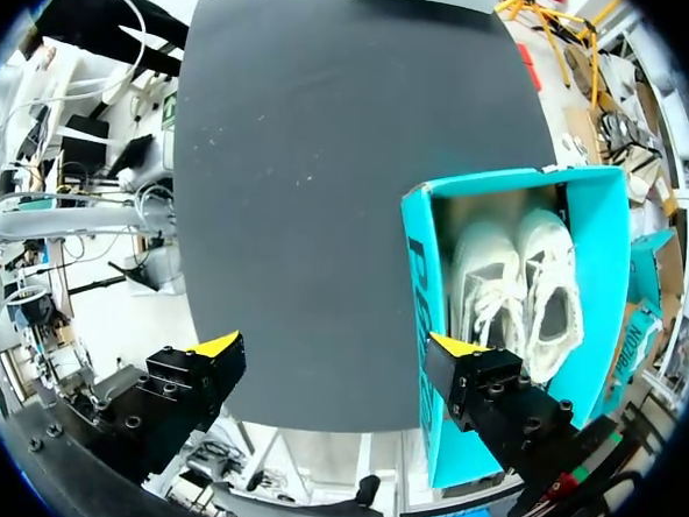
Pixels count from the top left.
Judge whether pixel (x=409, y=70) lies more than 50 centimeters away from the camera.
[A] Yes [B] No
[B]

what depth is pixel (x=169, y=89) at
[A] 108.9 centimeters [B] 64.9 centimeters
[A]

how far between pixel (x=169, y=89) and pixel (x=319, y=52)
[A] 167.1 centimeters [B] 87.9 centimeters
[A]

Need depth of pixel (x=381, y=132) from the camera.
[A] 64.8 centimeters [B] 30.9 centimeters
[B]

What's the additional depth of pixel (x=132, y=210) compared with pixel (x=182, y=97)?
[A] 28.9 centimeters [B] 46.9 centimeters
[B]

From the camera, how far is pixel (x=285, y=51)?
[A] 13.7 centimeters [B] 6.2 centimeters [C] 2.8 centimeters [D] 30.0 centimeters
[D]

how far is it pixel (x=381, y=132) to pixel (x=285, y=51)
[A] 43.8 centimeters [B] 23.1 centimeters [C] 83.1 centimeters [D] 157.7 centimeters
[B]

